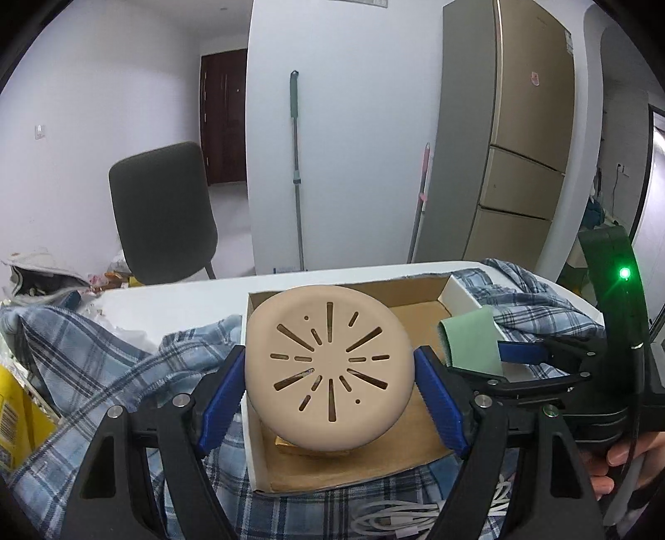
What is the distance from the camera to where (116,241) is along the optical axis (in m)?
1.519

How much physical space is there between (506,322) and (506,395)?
0.725ft

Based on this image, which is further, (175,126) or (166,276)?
(175,126)

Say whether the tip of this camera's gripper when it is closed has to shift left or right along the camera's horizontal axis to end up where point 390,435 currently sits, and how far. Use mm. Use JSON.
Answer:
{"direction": "right", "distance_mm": 47}

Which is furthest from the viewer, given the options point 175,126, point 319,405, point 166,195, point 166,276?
point 175,126

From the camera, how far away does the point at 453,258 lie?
1093 mm

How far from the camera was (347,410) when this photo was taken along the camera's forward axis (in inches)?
3.68

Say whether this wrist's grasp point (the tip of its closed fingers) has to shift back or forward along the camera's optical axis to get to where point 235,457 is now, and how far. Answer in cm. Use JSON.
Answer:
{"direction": "forward", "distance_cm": 2.1}

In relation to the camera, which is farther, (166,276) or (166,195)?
(166,276)

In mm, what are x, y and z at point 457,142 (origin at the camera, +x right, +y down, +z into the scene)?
(566, -620, 928)

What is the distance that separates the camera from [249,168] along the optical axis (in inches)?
44.44

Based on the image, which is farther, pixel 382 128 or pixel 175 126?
pixel 175 126

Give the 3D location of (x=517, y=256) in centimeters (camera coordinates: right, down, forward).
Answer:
(89.4, -11.5, 99.5)

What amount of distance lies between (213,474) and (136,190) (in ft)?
2.821

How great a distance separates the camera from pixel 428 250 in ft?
4.426

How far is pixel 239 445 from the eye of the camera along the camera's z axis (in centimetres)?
16.2

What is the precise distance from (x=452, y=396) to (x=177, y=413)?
93 mm

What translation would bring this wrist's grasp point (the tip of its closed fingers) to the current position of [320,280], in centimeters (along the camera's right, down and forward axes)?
(-1.6, -3.4, 22.2)

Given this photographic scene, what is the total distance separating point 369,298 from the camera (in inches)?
4.87

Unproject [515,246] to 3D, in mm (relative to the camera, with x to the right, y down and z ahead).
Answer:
(855, -159, 960)

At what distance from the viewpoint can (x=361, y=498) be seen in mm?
133

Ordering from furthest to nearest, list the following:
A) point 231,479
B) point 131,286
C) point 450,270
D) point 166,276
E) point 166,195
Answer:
point 131,286 > point 166,276 > point 166,195 > point 450,270 > point 231,479

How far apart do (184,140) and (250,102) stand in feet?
8.157

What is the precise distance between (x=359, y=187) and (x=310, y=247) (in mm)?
428

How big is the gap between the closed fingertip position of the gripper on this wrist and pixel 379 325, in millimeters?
30

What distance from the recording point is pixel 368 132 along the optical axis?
1093 mm

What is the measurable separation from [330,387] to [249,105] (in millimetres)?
1269
